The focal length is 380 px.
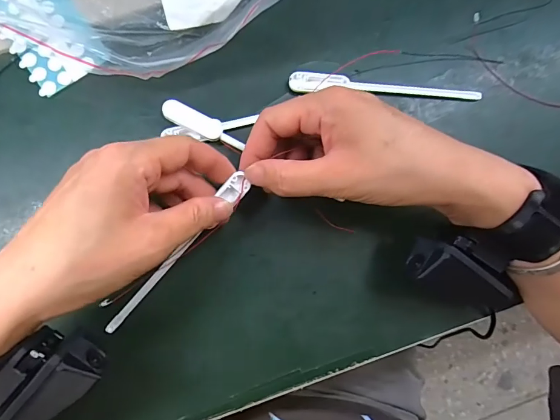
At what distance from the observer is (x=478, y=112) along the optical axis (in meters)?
0.303

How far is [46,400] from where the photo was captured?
186 mm

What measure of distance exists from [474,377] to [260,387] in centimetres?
95.6

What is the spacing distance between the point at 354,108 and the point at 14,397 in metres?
0.231

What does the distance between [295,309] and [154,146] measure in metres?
0.152

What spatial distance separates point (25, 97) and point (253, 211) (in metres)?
0.187

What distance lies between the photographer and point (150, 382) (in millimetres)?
264

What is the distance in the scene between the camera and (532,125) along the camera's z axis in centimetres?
30.4

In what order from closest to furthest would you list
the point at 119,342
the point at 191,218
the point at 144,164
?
the point at 144,164, the point at 191,218, the point at 119,342

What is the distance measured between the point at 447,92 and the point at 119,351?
1.012ft

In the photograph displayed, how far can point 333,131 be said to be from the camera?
219 mm

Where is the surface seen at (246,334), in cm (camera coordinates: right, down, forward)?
(-2.5, 9.1, 27.3)

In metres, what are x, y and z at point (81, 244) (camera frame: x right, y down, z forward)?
(-0.092, 0.016, 0.171)

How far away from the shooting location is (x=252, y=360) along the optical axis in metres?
0.271

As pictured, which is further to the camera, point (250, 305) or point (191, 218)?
point (250, 305)

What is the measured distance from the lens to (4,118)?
27.0cm

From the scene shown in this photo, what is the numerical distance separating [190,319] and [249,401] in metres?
0.071

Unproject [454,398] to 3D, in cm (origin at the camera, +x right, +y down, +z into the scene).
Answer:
(44.9, 48.9, 100.4)

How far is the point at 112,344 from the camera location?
0.856 feet

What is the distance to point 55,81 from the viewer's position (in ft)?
0.906

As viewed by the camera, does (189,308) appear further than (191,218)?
Yes

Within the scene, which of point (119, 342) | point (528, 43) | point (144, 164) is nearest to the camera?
point (144, 164)

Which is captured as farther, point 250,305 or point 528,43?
point 528,43
